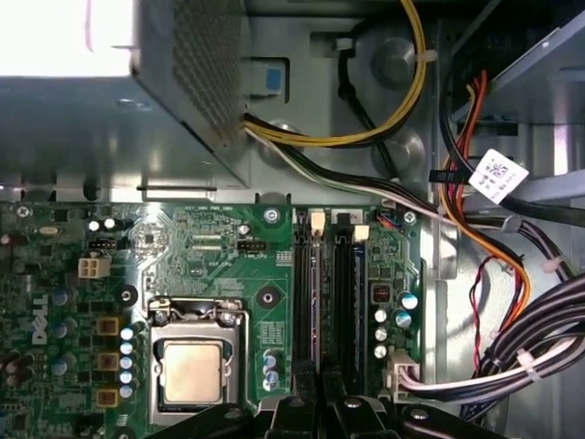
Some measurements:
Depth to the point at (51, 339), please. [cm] ~20.0 centimetres.
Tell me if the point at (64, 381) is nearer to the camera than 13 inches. Yes.
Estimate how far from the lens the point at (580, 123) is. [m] ~0.207 metres.
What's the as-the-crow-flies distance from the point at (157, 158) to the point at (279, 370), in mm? ~125 millimetres.
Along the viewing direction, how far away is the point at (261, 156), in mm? ~214 millimetres.
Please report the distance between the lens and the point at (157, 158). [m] ~0.130 metres.
